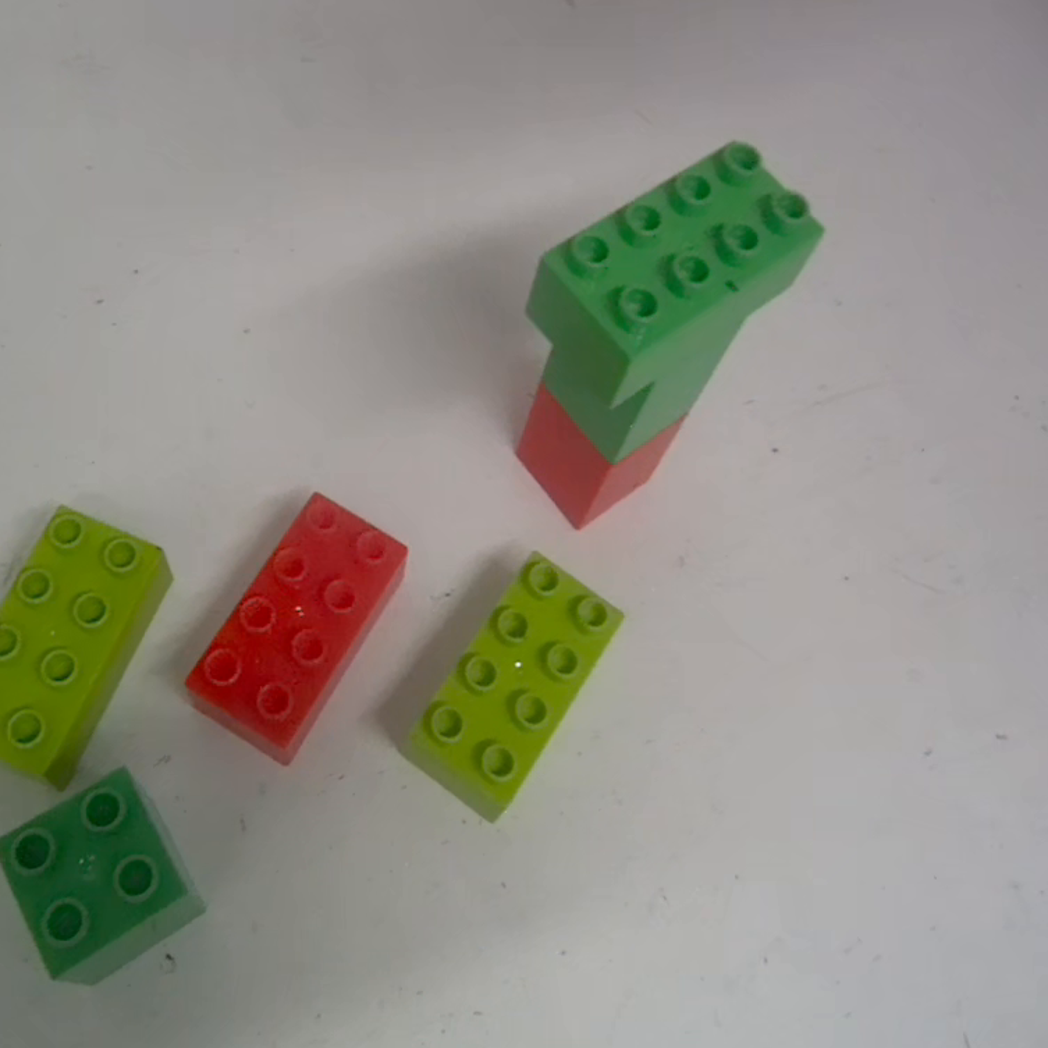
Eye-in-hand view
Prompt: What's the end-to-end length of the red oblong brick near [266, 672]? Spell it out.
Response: Six centimetres

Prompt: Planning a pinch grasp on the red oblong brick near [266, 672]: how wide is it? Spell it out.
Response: Three centimetres

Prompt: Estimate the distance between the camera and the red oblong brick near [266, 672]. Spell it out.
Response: Twenty-five centimetres

